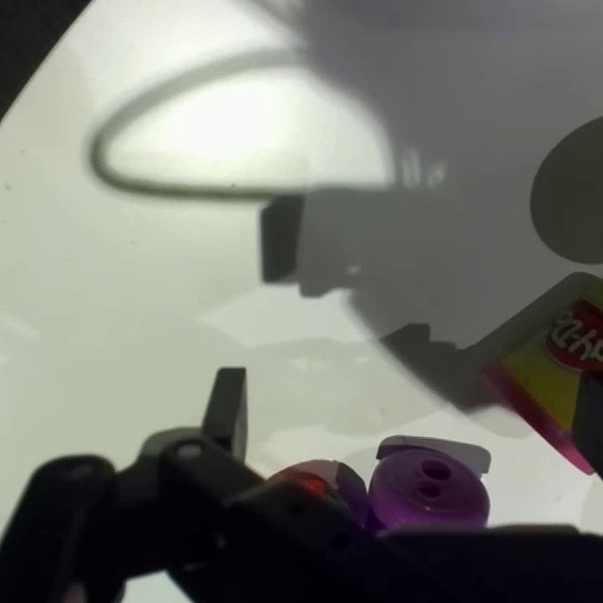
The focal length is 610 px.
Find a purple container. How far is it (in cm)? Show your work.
Position in the image: (426, 491)
Endpoints: (369, 490), (484, 487)
Apparent size = sqrt((484 - 369)**2 + (490 - 487)**2) = 115 px
Real size ~ 4.3 cm
Distance = focal length * real size / apparent size = 610 * 4.3 / 115 = 22.8 cm
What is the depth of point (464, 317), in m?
0.235
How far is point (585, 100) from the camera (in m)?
0.202
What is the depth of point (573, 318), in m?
0.210
